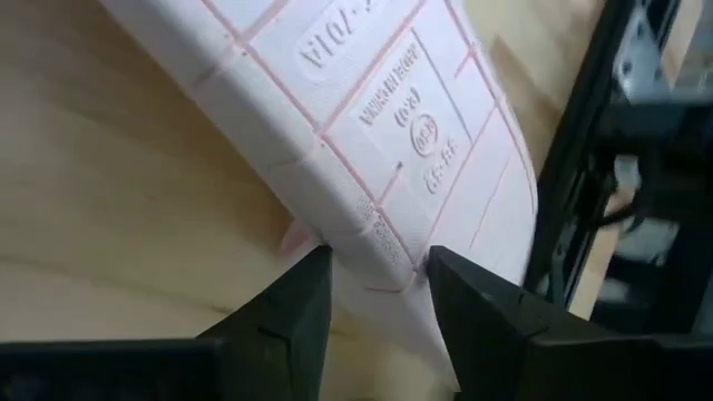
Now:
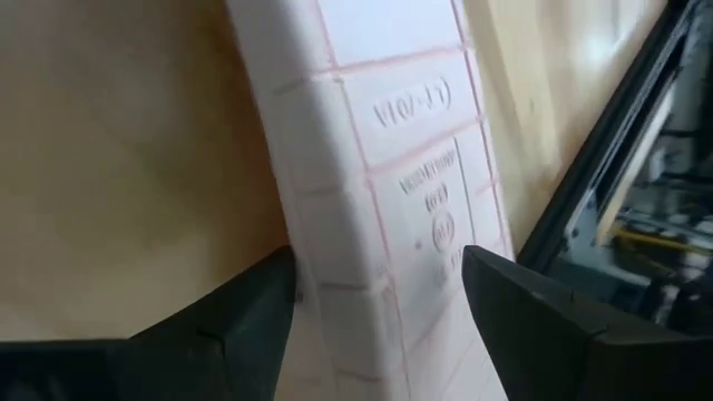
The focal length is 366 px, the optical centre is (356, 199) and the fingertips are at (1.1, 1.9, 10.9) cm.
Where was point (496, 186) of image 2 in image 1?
[477, 53]
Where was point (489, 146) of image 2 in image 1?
[458, 11]
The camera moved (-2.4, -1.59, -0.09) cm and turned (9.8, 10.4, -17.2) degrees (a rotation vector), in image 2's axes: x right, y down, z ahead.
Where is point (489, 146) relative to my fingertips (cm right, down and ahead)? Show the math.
Match in image 1: (458, 11)
Lens distortion: small
With the camera's turn undone = (458, 11) rotated by (-9.8, -10.4, 17.2) degrees = (423, 114)
Parallax in x = 423 - 489 = -66 px
Pixels from centre = 423 - 356 = 67 px
Depth = (focal length * move right - pixels from centre * move ahead) / parallax = (366 * (-2.4) - 67 * (-0.09)) / (-66) = (-878.4 - (-6.03)) / (-66) = -872.37 / (-66) = 13.2 cm
Right of the camera = (x - centre x) * depth / focal length = (489 - 356) * 13.2 / 366 = 4.8 cm
Down from the camera = (y - centre y) * depth / focal length = (146 - 199) * 13.2 / 366 = -1.9 cm
Offset = (right, down, depth) - fingertips = (4.8, -1.9, 13.2) - (1.1, 1.9, 10.9) = (3.7, -3.8, 2.3) cm
Between the fingers? no
